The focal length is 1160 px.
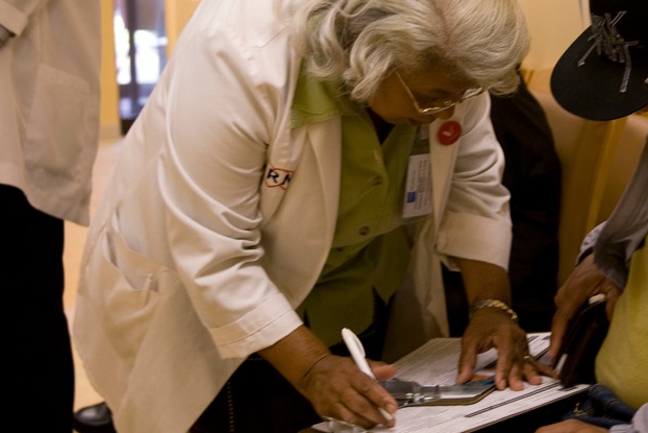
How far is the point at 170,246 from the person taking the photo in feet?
5.60

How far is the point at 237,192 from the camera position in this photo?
5.52 ft

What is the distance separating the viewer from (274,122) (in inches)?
65.7

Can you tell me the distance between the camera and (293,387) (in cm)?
183

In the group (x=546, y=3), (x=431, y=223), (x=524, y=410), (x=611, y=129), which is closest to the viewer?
(x=524, y=410)

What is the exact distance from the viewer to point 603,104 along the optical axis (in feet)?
4.69

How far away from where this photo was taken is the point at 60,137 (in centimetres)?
266

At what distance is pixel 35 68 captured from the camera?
2657mm

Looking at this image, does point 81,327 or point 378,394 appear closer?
point 378,394

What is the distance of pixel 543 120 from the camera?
2520 millimetres

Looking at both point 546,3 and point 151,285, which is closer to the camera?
point 151,285

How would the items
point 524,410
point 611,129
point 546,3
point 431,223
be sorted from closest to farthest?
point 524,410 < point 431,223 < point 611,129 < point 546,3

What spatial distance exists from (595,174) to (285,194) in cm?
91

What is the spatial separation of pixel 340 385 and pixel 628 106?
556mm

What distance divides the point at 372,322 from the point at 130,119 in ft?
20.7

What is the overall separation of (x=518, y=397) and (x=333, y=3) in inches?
24.4

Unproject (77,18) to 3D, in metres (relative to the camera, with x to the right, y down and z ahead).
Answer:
(-0.57, -0.46, 2.72)

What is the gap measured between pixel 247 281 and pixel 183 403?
0.27 m

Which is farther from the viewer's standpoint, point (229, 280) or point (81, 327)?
point (81, 327)

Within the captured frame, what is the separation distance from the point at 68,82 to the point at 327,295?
3.56 ft

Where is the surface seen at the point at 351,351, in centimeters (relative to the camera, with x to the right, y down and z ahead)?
(4, 19, 164)

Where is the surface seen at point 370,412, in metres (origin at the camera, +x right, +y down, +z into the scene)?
(0.06, 0.27, 1.59)

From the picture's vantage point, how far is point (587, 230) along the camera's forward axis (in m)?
2.36
